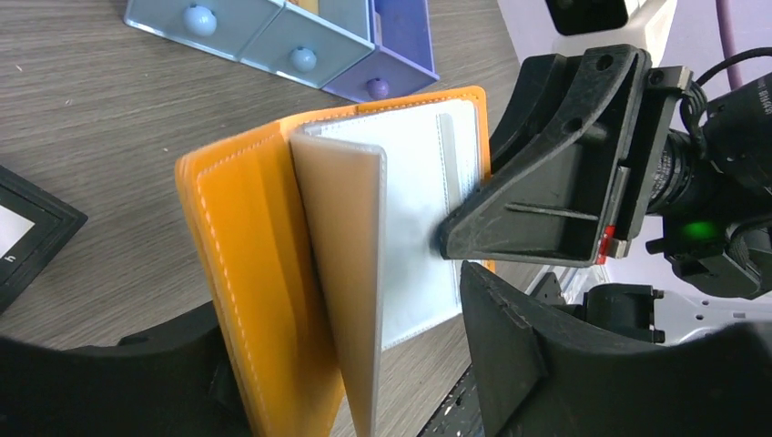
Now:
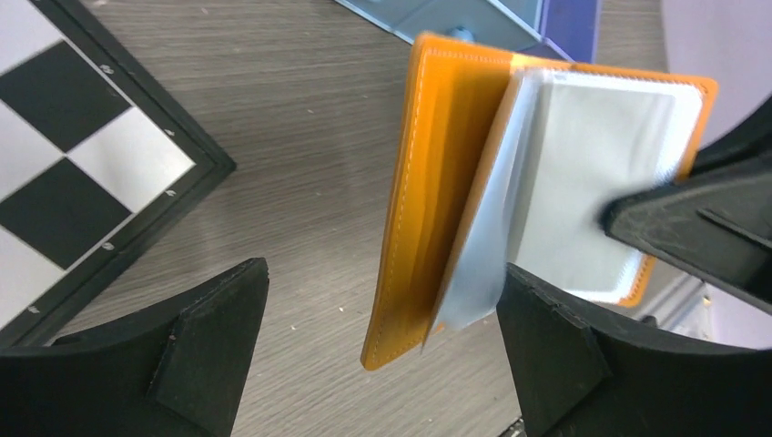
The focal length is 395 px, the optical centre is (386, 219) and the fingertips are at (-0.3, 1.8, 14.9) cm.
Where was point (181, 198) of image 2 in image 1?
[24, 262]
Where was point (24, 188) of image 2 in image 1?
out of view
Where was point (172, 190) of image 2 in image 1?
[11, 256]
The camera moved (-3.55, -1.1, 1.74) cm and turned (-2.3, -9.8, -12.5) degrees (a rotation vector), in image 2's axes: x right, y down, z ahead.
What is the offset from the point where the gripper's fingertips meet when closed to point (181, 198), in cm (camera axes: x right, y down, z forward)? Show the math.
In image 1: (24, 262)
Lens distortion: small
Corrected for the turn = (24, 262) rotated by (2.3, 9.8, 12.5) degrees = (133, 179)
Shift in x = 133 - 181 = -48 px
Pixels from centre = 133 - 386 = -253 px
Depth = (focal length * move right - pixels from centre * move ahead) / shift = (395 * (-3.55) - (-253) * 1.74) / (-48) = (-1402.25 - (-440.22)) / (-48) = -962.03 / (-48) = 20.0 cm
Right of the camera = (x - centre x) * depth / focal length = (181 - 386) * 20.0 / 395 = -10.4 cm
Down from the camera = (y - centre y) * depth / focal length = (198 - 219) * 20.0 / 395 = -1.1 cm
Offset = (right, down, depth) - fingertips = (-10.4, -1.1, 20.0) - (-0.3, 1.8, 14.9) = (-10.1, -2.9, 5.1) cm
Is that point where the fingertips would close? no
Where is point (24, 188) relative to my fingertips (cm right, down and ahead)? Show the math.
In image 1: out of view, so can't triangulate
Depth by eye ≈ 15.8 cm
Right of the camera ≈ -14.7 cm
Down from the camera ≈ -1.3 cm
Offset = (right, down, depth) - fingertips = (-14.7, -1.3, 15.8) - (-0.3, 1.8, 14.9) = (-14.4, -3.1, 0.9) cm
Is that point where the fingertips would close? no
